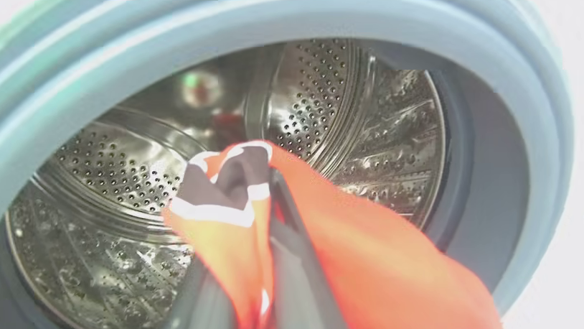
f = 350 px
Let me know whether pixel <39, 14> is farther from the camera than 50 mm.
Yes
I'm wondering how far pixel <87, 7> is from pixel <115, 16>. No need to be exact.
8 mm
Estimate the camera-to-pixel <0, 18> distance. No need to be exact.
88 mm
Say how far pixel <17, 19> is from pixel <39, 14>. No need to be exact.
6 mm
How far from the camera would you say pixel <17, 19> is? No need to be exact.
89 mm
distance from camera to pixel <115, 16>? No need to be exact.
93 mm
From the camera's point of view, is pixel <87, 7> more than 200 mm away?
No
